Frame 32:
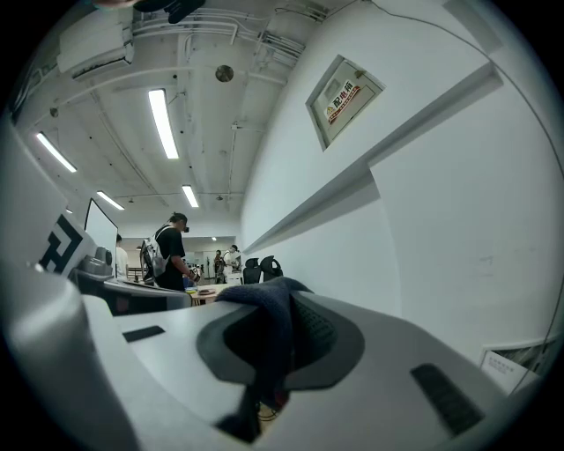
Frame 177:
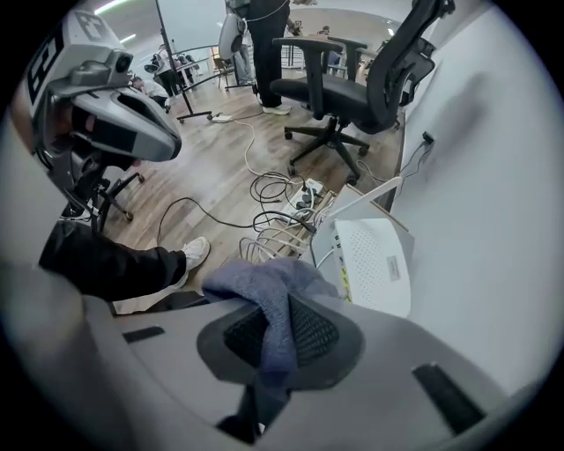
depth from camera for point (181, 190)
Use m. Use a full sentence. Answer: The distance from the camera to point (181, 190) is 0.77 meters.
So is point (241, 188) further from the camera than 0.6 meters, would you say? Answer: Yes
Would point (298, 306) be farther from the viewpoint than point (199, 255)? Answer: No
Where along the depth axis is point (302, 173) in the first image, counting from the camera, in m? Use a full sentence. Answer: The estimated depth of point (302, 173) in the first image from the camera is 0.94 meters.
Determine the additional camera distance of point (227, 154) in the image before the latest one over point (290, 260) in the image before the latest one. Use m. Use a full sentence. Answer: The range offset of point (227, 154) in the image before the latest one beyond point (290, 260) in the image before the latest one is 1.00 meters.
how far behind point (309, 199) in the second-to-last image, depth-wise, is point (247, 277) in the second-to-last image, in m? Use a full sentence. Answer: Along the optical axis, point (247, 277) in the second-to-last image is offset behind point (309, 199) in the second-to-last image by 1.43 meters.
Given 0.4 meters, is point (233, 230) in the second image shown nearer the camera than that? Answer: No
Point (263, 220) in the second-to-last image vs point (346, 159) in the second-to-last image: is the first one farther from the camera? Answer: Yes
